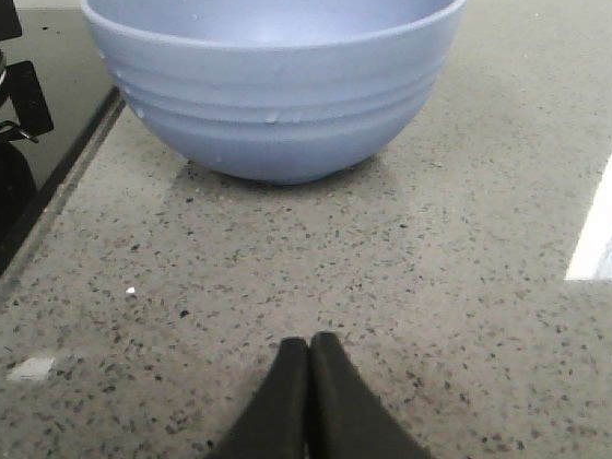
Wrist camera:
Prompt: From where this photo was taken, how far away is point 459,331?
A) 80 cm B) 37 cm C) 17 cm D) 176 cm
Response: C

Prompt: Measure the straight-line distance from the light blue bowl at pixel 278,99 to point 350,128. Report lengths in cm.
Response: 3 cm

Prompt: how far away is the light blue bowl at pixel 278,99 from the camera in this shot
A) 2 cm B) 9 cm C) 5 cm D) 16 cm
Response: D

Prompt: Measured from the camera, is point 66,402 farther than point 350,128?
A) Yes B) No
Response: B

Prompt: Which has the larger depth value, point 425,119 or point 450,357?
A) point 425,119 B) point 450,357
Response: A

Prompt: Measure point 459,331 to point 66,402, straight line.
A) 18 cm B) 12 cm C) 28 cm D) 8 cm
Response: B

